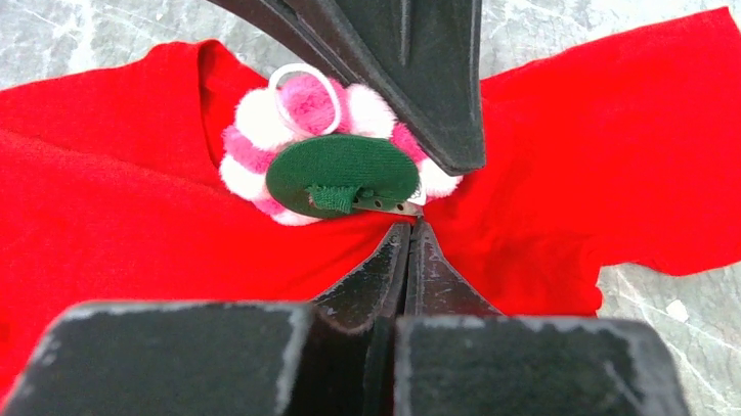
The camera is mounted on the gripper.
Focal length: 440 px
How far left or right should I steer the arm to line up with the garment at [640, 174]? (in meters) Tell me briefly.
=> It comes to 0.120 m right.
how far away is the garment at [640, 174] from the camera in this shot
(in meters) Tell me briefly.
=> Estimated at 0.244 m.
